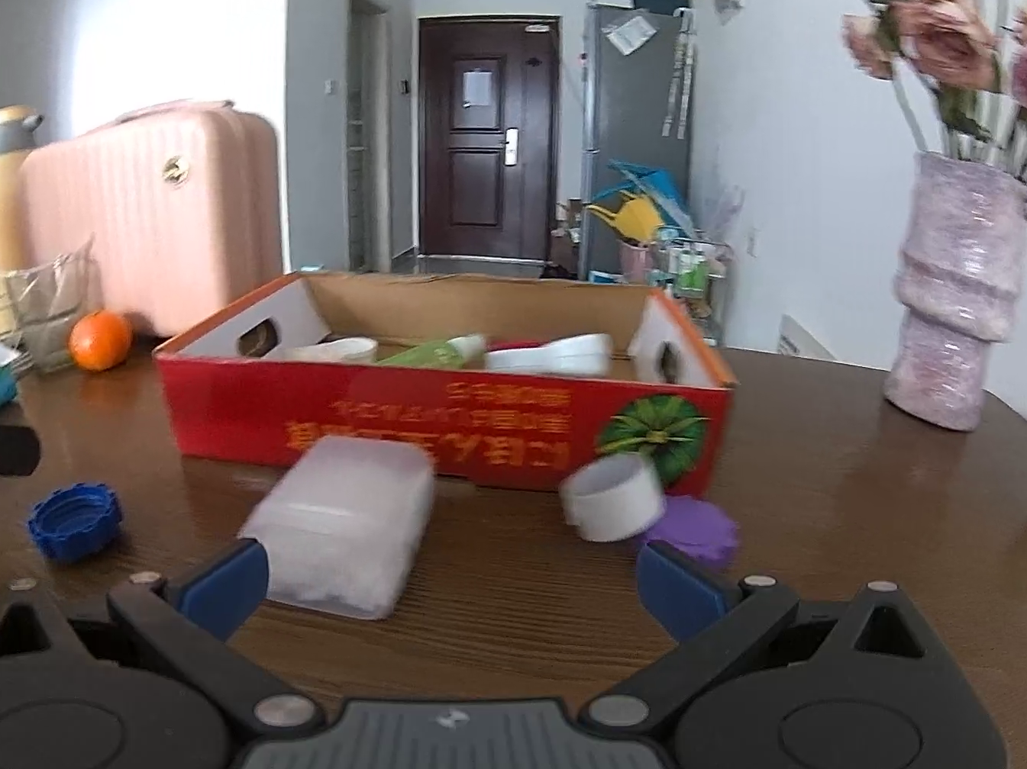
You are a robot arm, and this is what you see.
A person facing toward the camera: which side of the white cylindrical cap at [615, 498] is the pink vase on for them, left or right? Answer in JSON.

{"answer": "left"}

A person stands opposite the camera, facing it. Is 'reach left from the pink vase' the right advice for getting the white cylindrical cap at [615, 498]? Answer in JSON.

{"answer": "no"}

